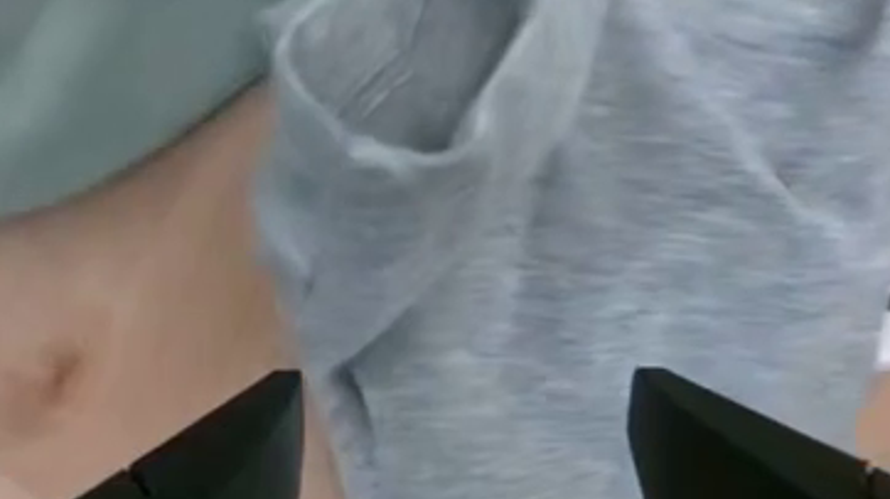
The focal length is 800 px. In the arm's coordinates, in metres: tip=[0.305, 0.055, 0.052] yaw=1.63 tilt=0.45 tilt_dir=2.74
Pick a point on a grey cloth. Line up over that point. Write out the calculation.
Grey cloth: pixel (630, 237)
Spot straight below the gripper: (402, 375)
Offset right in the image ≈ 0.043 m
Offset up in the image ≈ 0.026 m
Image right, in the arm's axes = (cos(yaw), sin(yaw)) = (cos(1.63), sin(1.63)) = (-0.059, 0.998)
Image up, in the arm's axes = (-sin(yaw), cos(yaw)) = (-0.998, -0.059)
Move = offset right * image right + offset up * image up = 0.043 * (-0.059, 0.998) + 0.026 * (-0.998, -0.059) = (-0.028, 0.041) m
Goal = tip + move = (0.305, 0.055) + (-0.028, 0.041) = (0.277, 0.096) m
Distance to move = sqrt((-0.028)^2 + 0.041^2) = 0.050 m
Lined up before moving (within 0.02 m)? 0.050 >= 0.02, so no
